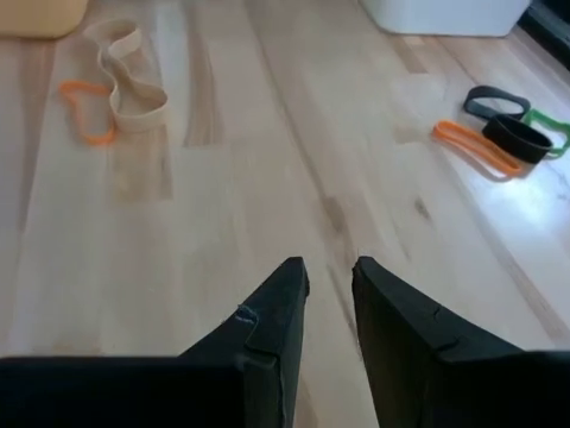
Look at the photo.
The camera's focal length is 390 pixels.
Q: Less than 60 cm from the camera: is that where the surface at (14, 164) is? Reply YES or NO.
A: YES
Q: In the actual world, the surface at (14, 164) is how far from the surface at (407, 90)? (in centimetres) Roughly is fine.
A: 33 cm
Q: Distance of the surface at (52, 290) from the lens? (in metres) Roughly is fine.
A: 0.21 m
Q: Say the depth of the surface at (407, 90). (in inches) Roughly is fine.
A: 14 in
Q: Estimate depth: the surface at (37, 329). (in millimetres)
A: 199 mm
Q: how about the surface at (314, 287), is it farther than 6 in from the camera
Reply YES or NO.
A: YES
